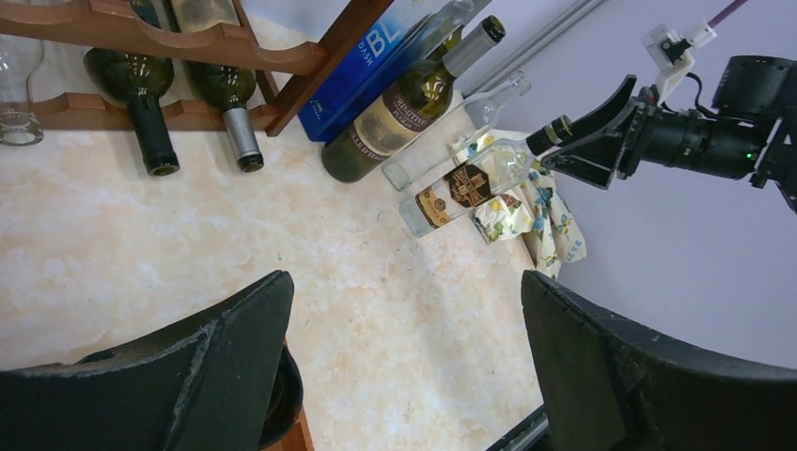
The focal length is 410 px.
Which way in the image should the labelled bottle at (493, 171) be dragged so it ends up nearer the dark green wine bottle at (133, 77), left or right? left
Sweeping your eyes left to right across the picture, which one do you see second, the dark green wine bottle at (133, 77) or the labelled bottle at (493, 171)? the labelled bottle
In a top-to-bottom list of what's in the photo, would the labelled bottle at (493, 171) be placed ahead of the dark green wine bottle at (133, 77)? no
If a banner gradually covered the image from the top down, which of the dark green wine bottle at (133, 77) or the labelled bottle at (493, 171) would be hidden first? the dark green wine bottle
